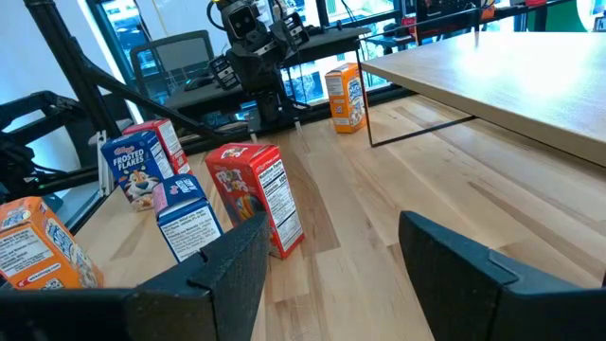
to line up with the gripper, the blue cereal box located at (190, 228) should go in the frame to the right.
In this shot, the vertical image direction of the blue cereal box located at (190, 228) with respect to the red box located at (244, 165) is down.
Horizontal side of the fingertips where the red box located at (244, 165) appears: left
